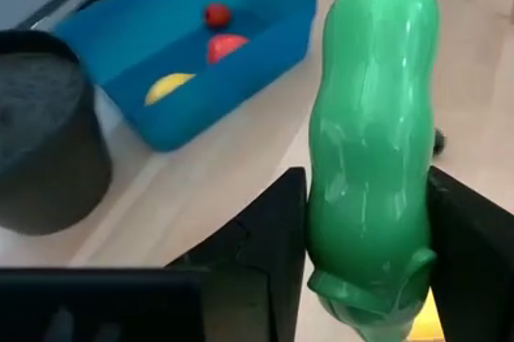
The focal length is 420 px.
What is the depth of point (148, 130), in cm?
30.1
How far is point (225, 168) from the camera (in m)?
0.321
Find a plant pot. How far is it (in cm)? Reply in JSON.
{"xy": [29, 189], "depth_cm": 23.2}
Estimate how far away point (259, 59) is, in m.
0.340
